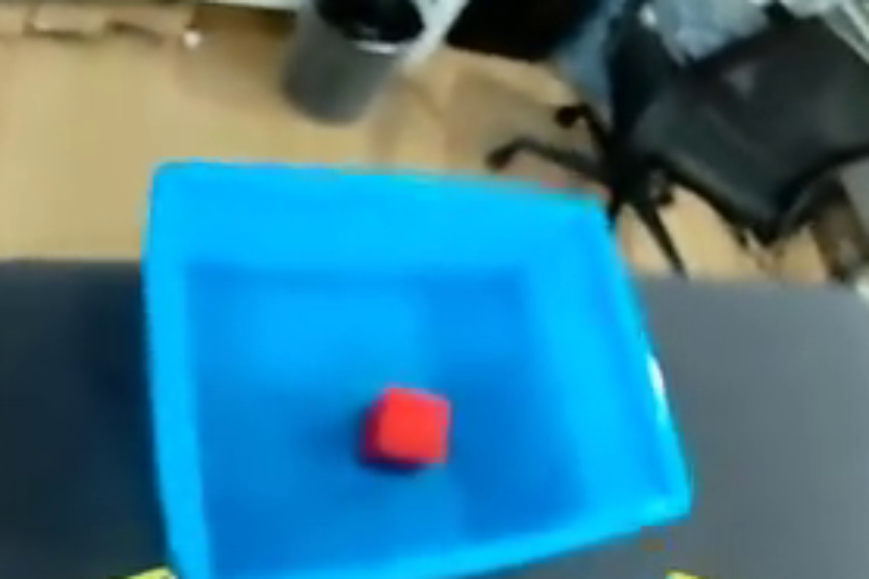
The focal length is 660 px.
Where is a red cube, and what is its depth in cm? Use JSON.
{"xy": [398, 424], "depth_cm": 28.2}
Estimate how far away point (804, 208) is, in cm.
128.1
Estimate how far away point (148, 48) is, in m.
1.221
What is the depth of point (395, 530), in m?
0.295
